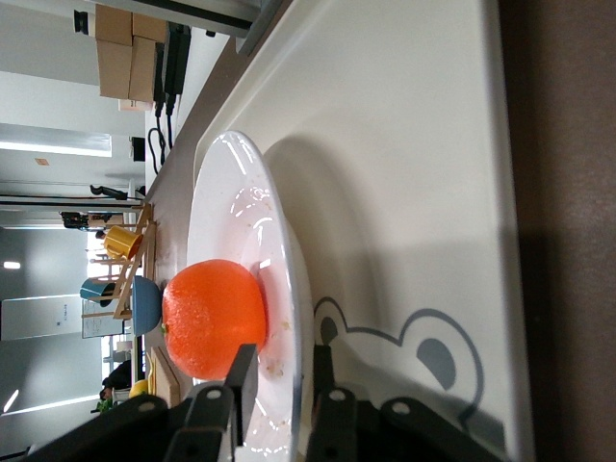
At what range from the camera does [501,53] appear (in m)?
0.105

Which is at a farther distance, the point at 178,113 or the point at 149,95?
the point at 149,95

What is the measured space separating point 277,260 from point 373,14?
5.06 inches

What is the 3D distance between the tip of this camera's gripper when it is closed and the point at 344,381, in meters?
0.030

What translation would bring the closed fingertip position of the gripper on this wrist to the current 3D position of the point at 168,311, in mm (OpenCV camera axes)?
(-71, -14, 52)

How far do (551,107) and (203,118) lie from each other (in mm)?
423

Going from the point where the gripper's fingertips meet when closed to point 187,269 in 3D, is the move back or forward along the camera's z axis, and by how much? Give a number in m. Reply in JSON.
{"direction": "forward", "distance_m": 0.063}

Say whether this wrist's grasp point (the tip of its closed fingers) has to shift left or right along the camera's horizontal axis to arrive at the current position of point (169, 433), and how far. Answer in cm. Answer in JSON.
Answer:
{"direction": "left", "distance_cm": 3.0}

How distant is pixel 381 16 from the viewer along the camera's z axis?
15.0cm

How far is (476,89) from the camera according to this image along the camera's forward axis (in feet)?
0.367

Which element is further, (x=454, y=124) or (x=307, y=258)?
(x=307, y=258)

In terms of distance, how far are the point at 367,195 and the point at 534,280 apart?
3.01 inches

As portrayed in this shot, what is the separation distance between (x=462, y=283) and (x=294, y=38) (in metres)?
0.174

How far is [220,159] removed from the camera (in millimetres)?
247

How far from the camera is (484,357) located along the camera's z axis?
10.8 centimetres

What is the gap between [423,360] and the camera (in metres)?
0.130

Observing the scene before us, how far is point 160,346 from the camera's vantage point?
878mm

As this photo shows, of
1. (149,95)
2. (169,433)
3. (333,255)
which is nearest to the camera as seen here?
(169,433)

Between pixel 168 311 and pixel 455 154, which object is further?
pixel 168 311

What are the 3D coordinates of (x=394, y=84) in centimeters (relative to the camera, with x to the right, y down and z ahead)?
(3.2, -5.8, 14.4)

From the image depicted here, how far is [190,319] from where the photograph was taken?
0.206m

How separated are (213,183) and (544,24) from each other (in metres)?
0.213

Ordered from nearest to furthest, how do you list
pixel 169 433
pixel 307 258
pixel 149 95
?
pixel 169 433
pixel 307 258
pixel 149 95

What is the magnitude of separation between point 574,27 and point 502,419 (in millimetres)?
104

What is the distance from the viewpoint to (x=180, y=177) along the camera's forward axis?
1.987 ft

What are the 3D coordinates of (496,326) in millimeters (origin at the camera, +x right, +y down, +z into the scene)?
(53, 27, 105)

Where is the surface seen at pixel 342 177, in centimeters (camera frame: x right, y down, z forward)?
(1.5, -2.6, 17.6)
